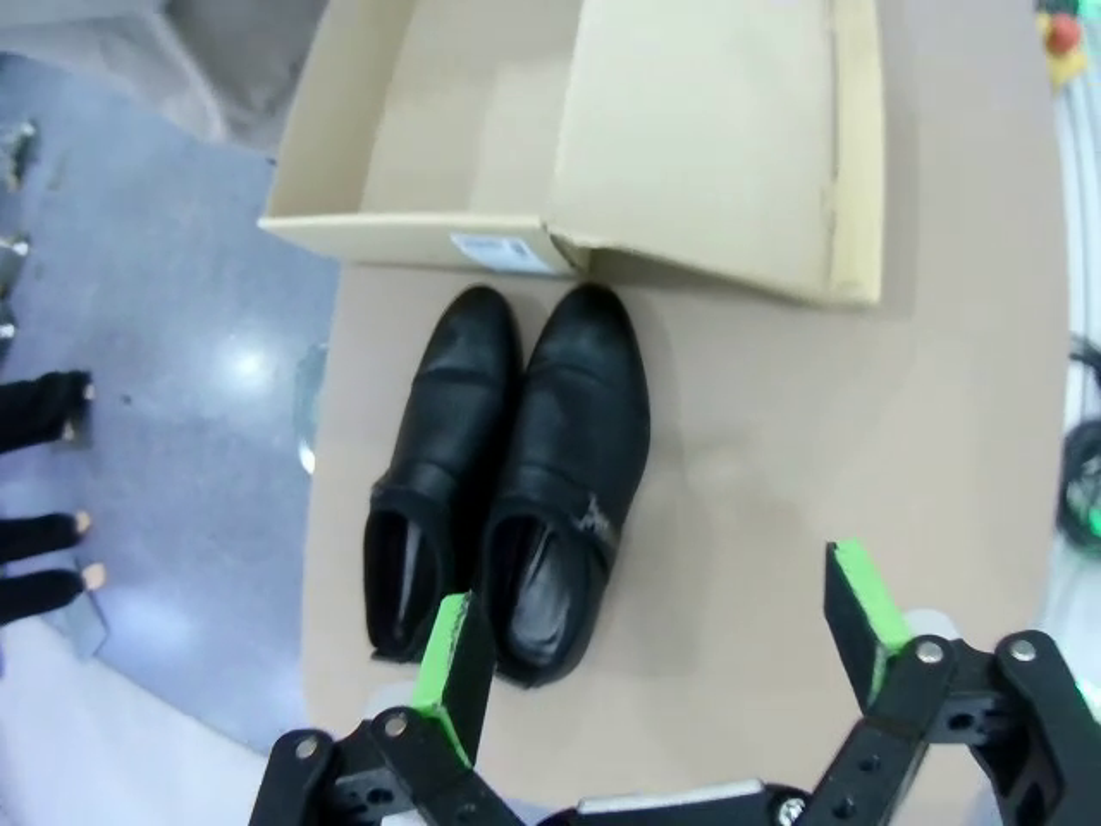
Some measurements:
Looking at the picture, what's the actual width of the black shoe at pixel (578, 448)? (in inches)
approximately 3.4in
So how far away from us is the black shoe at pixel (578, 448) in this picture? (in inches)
approximately 15.3in
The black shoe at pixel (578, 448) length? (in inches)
approximately 10.2in
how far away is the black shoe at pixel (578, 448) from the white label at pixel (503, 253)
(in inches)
approximately 5.4in
